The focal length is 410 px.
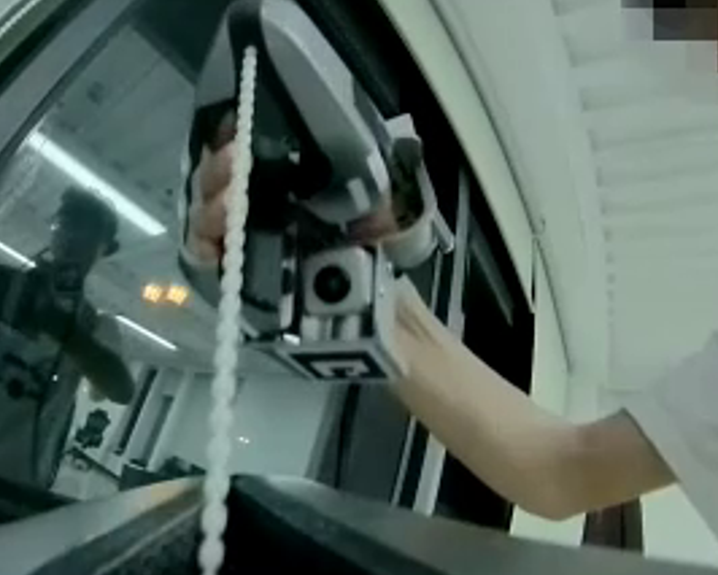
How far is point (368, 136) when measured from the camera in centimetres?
18.3

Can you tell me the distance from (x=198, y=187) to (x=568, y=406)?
3.158m

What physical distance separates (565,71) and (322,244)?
1.590 meters

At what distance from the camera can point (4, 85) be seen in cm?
19.9

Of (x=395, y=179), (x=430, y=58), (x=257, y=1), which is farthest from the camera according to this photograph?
(x=430, y=58)

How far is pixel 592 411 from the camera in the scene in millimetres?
2834

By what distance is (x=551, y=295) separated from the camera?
208.1 centimetres

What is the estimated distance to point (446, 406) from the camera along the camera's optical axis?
30.5 centimetres

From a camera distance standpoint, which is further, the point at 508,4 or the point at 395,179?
the point at 508,4

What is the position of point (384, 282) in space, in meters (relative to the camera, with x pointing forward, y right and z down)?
(0.203, 0.013, -0.003)

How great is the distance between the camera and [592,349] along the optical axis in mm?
2773

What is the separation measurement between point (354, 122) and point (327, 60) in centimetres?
2.9

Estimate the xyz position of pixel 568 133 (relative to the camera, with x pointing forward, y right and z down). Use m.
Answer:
(1.468, 0.790, -0.550)

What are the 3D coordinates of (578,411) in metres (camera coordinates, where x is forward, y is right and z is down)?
(2.802, 1.557, 0.841)

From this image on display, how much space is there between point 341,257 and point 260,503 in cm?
12.5

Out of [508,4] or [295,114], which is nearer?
[295,114]

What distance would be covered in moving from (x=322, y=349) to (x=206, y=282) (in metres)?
0.066

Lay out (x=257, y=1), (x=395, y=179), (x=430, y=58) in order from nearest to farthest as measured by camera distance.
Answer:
1. (x=257, y=1)
2. (x=395, y=179)
3. (x=430, y=58)

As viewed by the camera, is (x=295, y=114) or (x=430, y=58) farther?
(x=430, y=58)

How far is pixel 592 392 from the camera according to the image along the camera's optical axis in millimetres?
2923

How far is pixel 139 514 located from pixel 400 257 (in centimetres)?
17.5

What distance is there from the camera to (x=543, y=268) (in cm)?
191.7

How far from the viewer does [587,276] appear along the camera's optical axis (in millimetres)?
2115
